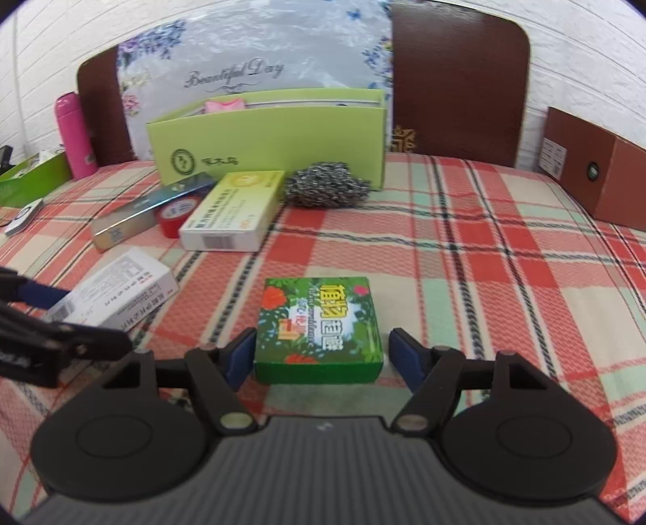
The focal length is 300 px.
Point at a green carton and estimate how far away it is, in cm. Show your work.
Position in the image: (317, 325)
Endpoints: (258, 330), (378, 330)
Apparent size = 378 - 258 = 120 px
Actual size ≈ 5.4 cm
Depth = focal length × actual size / apparent size = 300 × 5.4 / 120 = 13.5 cm
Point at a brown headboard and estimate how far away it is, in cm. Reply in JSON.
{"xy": [460, 61], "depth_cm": 32.2}
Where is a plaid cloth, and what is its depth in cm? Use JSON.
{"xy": [476, 257], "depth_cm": 22.0}
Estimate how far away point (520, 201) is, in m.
0.287
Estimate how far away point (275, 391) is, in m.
0.131
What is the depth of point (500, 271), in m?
0.205
